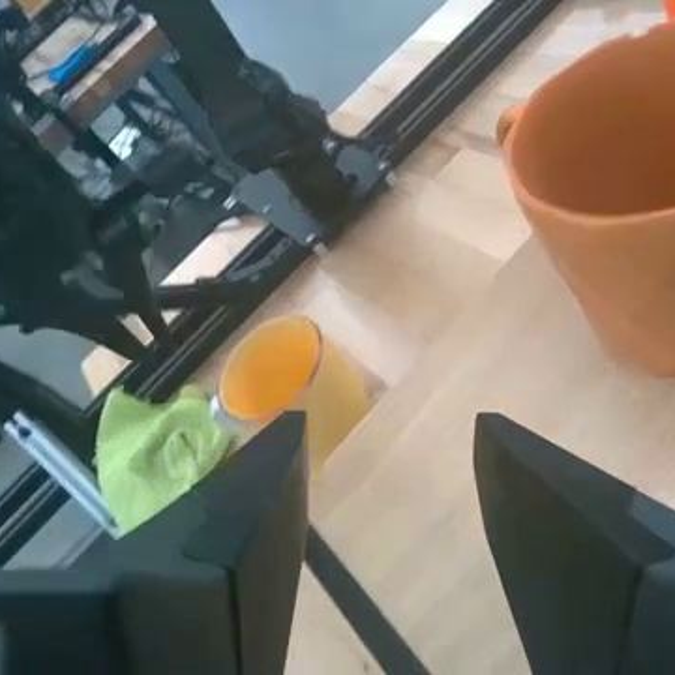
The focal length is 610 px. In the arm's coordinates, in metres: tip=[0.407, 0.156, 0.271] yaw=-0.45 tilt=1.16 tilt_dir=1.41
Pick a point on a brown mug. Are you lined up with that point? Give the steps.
Brown mug: pixel (668, 143)
Going straight down, the gripper lands at: (609, 625)
Offset right in the picture ~ 0.075 m
Offset up in the picture ~ 0.139 m
Picture right, in the arm's axes = (cos(yaw), sin(yaw)) = (cos(-0.45), sin(-0.45)) = (0.900, -0.435)
Picture up, in the arm's axes = (-sin(yaw), cos(yaw)) = (0.435, 0.900)
Move = offset right * picture right + offset up * picture up = 0.075 * (0.900, -0.435) + 0.139 * (0.435, 0.900) = (0.128, 0.092) m
Goal = tip + move = (0.407, 0.156) + (0.128, 0.092) = (0.535, 0.248) m
Distance to move = sqrt(0.128**2 + 0.092**2) = 0.158 m
Lined up (within 0.02 m)? 0.158 >= 0.02, so no
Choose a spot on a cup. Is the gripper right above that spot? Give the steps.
Cup: pixel (287, 372)
Going straight down, the gripper lands at: (609, 625)
Offset right in the picture ~ -0.183 m
Offset up in the picture ~ 0.210 m
Picture right, in the arm's axes = (cos(yaw), sin(yaw)) = (cos(-0.45), sin(-0.45)) = (0.900, -0.435)
Picture up, in the arm's axes = (-sin(yaw), cos(yaw)) = (0.435, 0.900)
Move = offset right * picture right + offset up * picture up = -0.183 * (0.900, -0.435) + 0.210 * (0.435, 0.900) = (-0.073, 0.269) m
Goal = tip + move = (0.407, 0.156) + (-0.073, 0.269) = (0.334, 0.425) m
Distance to move = sqrt((-0.073)**2 + 0.269**2) = 0.279 m
Lined up (within 0.02 m)? 0.279 >= 0.02, so no
